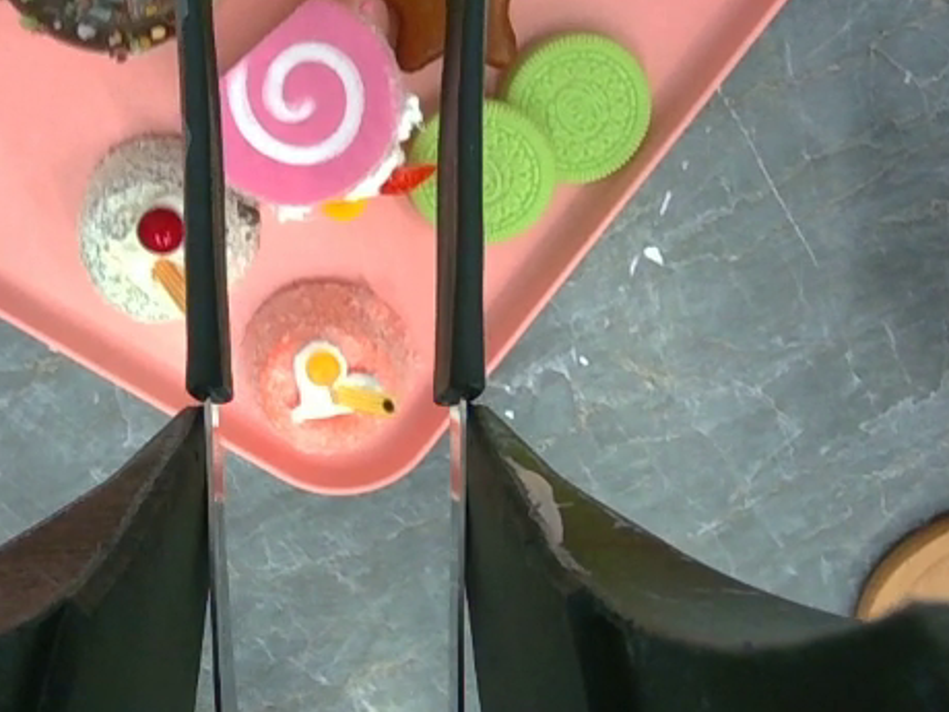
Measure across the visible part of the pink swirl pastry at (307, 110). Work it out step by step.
Real span: about 4.5 cm
Edge pixels: (253, 50), (366, 176)
Span in the image = sqrt((366 - 253)^2 + (176 - 50)^2) = 169 px
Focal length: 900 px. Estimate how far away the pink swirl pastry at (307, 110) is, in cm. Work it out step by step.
Distance from the camera = focal length * real span / span in the image = 900 * 4.5 / 169 = 24.0 cm
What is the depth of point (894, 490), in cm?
32.4
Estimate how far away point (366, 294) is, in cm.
28.8
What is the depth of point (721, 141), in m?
0.279
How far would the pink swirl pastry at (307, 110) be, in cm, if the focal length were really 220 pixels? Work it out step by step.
Distance from the camera = focal length * real span / span in the image = 220 * 4.5 / 169 = 5.9 cm
